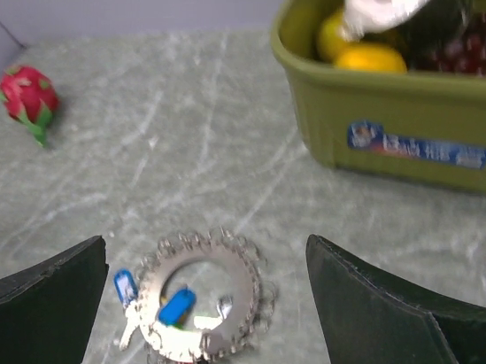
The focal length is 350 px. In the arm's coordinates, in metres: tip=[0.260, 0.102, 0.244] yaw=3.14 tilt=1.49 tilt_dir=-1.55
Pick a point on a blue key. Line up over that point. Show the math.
Blue key: pixel (181, 301)
Spot straight below the gripper: (281, 353)
Gap right in the image ≈ -0.101 m
Gap up in the image ≈ 0.056 m
Image right, in the arm's axes = (cos(yaw), sin(yaw)) = (cos(3.14), sin(3.14)) = (-1.000, 0.002)
Image up, in the arm's axes = (-sin(yaw), cos(yaw)) = (-0.002, -1.000)
Move = gap right × image right + gap up × image up = -0.101 × (-1.000, 0.002) + 0.056 × (-0.002, -1.000) = (0.101, -0.056) m
Goal = tip + move = (0.260, 0.102) + (0.101, -0.056) = (0.361, 0.046) m
Distance to move = √(0.101² + (-0.056)²) = 0.115 m
Lined up to begin with (within 0.02 m)? 0.115 ≥ 0.02, so no
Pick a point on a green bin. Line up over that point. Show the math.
Green bin: pixel (414, 126)
Spot straight below the gripper: (281, 353)
Gap right in the image ≈ 0.148 m
Gap up in the image ≈ 0.156 m
Image right, in the arm's axes = (cos(yaw), sin(yaw)) = (cos(3.14), sin(3.14)) = (-1.000, 0.002)
Image up, in the arm's axes = (-sin(yaw), cos(yaw)) = (-0.002, -1.000)
Move = gap right × image right + gap up × image up = 0.148 × (-1.000, 0.002) + 0.156 × (-0.002, -1.000) = (-0.148, -0.156) m
Goal = tip + move = (0.260, 0.102) + (-0.148, -0.156) = (0.112, -0.054) m
Distance to move = √((-0.148)² + (-0.156)²) = 0.215 m
Lined up to begin with (within 0.02 m)? 0.215 ≥ 0.02, so no
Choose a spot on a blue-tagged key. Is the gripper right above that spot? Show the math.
Blue-tagged key: pixel (125, 285)
Spot straight below the gripper: (281, 353)
Gap right in the image ≈ -0.179 m
Gap up in the image ≈ 0.084 m
Image right, in the arm's axes = (cos(yaw), sin(yaw)) = (cos(3.14), sin(3.14)) = (-1.000, 0.002)
Image up, in the arm's axes = (-sin(yaw), cos(yaw)) = (-0.002, -1.000)
Move = gap right × image right + gap up × image up = -0.179 × (-1.000, 0.002) + 0.084 × (-0.002, -1.000) = (0.179, -0.084) m
Goal = tip + move = (0.260, 0.102) + (0.179, -0.084) = (0.439, 0.018) m
Distance to move = √(0.179² + (-0.084)²) = 0.198 m
Lined up (within 0.02 m)? 0.198 ≥ 0.02, so no
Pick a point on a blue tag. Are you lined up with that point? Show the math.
Blue tag: pixel (366, 135)
Spot straight below the gripper: (281, 353)
Gap right in the image ≈ 0.113 m
Gap up in the image ≈ 0.175 m
Image right, in the arm's axes = (cos(yaw), sin(yaw)) = (cos(3.14), sin(3.14)) = (-1.000, 0.002)
Image up, in the arm's axes = (-sin(yaw), cos(yaw)) = (-0.002, -1.000)
Move = gap right × image right + gap up × image up = 0.113 × (-1.000, 0.002) + 0.175 × (-0.002, -1.000) = (-0.113, -0.175) m
Goal = tip + move = (0.260, 0.102) + (-0.113, -0.175) = (0.147, -0.073) m
Distance to move = √((-0.113)² + (-0.175)²) = 0.208 m
Lined up (within 0.02 m)? 0.208 ≥ 0.02, so no
